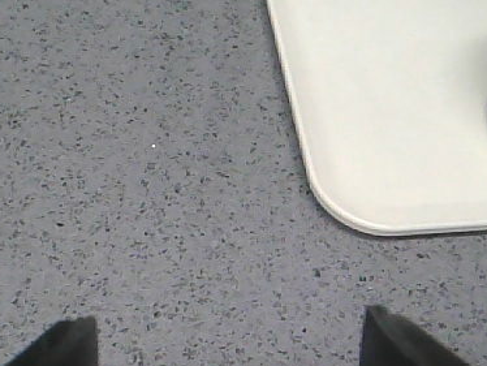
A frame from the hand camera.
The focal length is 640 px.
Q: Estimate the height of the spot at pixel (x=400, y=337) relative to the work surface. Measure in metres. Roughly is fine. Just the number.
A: 0.15
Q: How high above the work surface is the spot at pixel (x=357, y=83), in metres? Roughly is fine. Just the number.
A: 0.00
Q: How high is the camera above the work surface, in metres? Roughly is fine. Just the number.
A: 0.25
